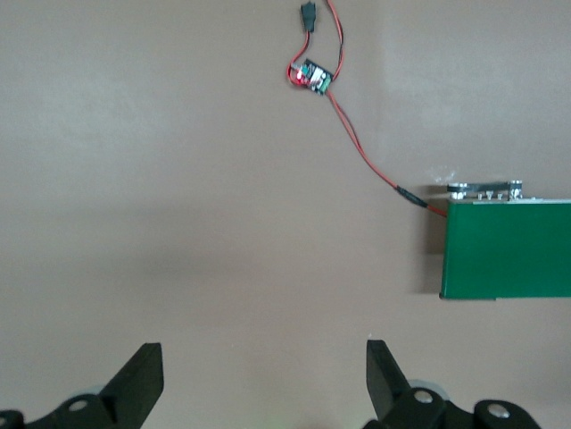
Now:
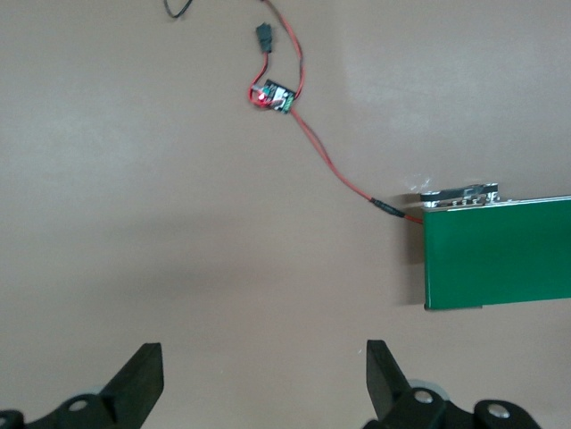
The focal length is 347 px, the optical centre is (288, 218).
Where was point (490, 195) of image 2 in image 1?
[513, 192]
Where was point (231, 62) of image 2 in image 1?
[272, 38]
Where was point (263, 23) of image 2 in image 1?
[309, 2]
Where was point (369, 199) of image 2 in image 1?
[395, 187]
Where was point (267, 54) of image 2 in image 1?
[309, 34]
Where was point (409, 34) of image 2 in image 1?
[451, 26]
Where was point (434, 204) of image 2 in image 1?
[460, 195]
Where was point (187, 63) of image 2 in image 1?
[228, 35]
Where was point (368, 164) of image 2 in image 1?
[397, 152]
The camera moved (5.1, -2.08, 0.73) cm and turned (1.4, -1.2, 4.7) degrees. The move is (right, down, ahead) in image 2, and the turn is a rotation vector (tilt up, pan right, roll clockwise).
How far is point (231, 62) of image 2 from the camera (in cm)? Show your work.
In image 1: (272, 38)
Lens distortion: small
With the camera's turn undone = (272, 38) rotated by (-1.4, 1.2, -4.7) degrees = (265, 50)
Parallax in x = 265 - 231 = 34 px
Pixels from centre = 265 - 288 = -23 px
Depth = (focal length * move right - pixels from centre * move ahead) / parallax = (347 * 5.1 - (-23) * 0.73) / 34 = (1769.7 - (-16.79)) / 34 = 1786.49 / 34 = 52.5 cm
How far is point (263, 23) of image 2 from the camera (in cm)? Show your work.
In image 1: (309, 2)
Lens distortion: small
With the camera's turn undone = (309, 2) rotated by (-1.4, 1.2, -4.7) degrees = (299, 12)
Parallax in x = 299 - 263 = 36 px
Pixels from centre = 299 - 288 = 11 px
Depth = (focal length * move right - pixels from centre * move ahead) / parallax = (347 * 5.1 - 11 * 0.73) / 36 = (1769.7 - 8.03) / 36 = 1761.67 / 36 = 48.9 cm
